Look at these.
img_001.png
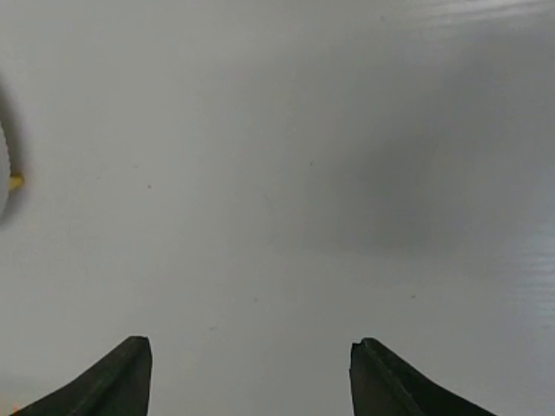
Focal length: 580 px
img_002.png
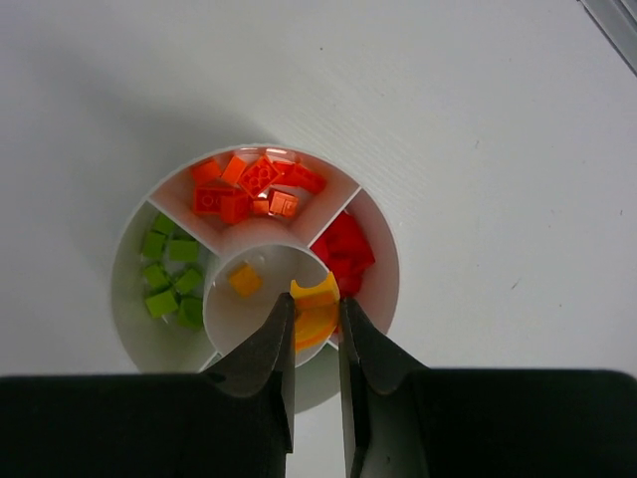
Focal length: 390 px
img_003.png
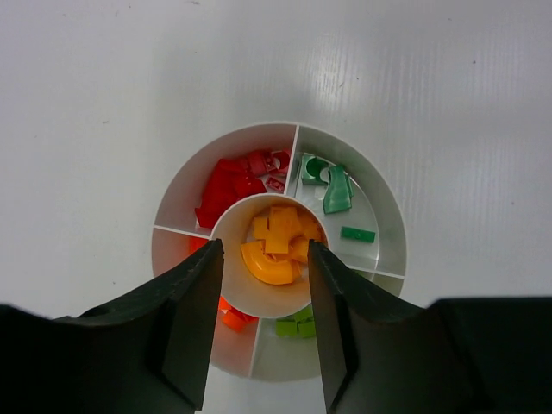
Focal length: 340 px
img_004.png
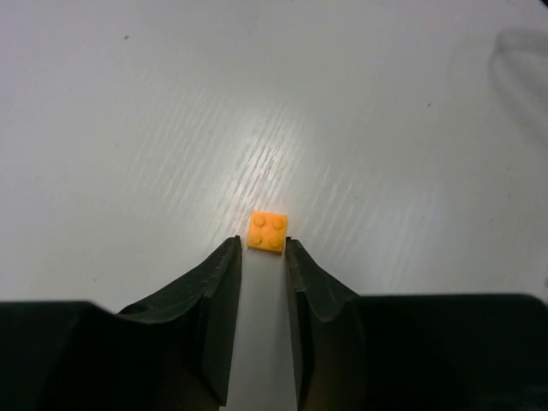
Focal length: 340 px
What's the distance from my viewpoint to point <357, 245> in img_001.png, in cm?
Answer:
29.4
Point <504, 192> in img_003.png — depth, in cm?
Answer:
26.6
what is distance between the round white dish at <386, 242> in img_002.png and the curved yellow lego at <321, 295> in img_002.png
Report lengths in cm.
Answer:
8.4
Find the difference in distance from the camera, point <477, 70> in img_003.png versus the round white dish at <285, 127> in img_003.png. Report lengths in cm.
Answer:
7.6
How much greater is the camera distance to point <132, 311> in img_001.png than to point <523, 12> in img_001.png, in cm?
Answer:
14.3
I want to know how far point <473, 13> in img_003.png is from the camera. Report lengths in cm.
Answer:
27.5
